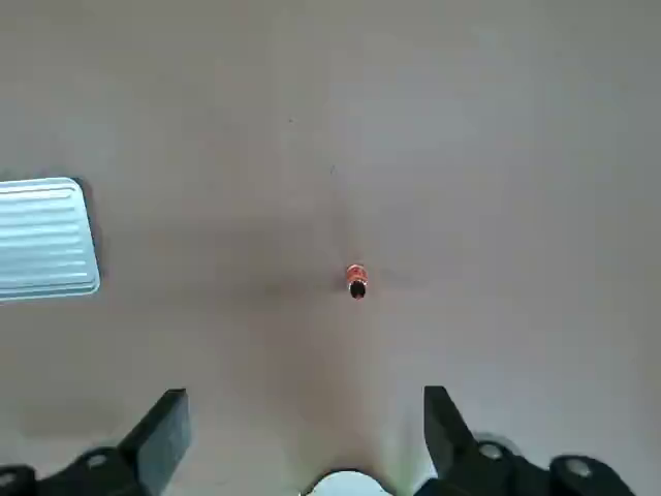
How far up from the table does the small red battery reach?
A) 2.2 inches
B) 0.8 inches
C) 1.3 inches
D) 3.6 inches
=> D
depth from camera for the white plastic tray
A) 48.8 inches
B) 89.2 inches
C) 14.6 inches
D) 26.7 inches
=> D
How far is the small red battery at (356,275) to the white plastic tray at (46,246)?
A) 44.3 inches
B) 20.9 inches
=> B
